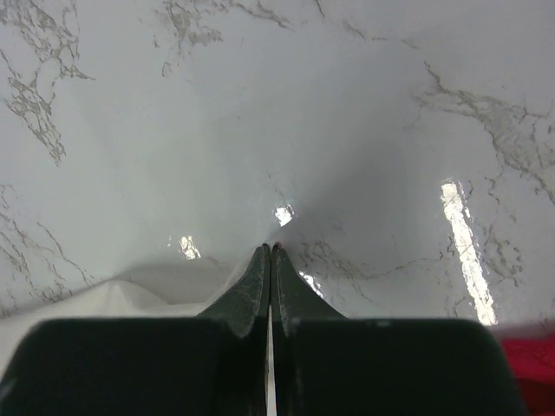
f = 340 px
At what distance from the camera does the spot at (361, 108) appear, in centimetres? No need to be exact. approx. 13cm
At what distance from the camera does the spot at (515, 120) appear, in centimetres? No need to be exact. approx. 11cm
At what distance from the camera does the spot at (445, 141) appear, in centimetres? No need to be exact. approx. 12cm
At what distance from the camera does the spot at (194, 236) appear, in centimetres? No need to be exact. approx. 17cm
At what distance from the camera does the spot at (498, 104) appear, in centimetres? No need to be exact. approx. 11cm
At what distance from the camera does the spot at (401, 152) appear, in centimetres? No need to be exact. approx. 12cm
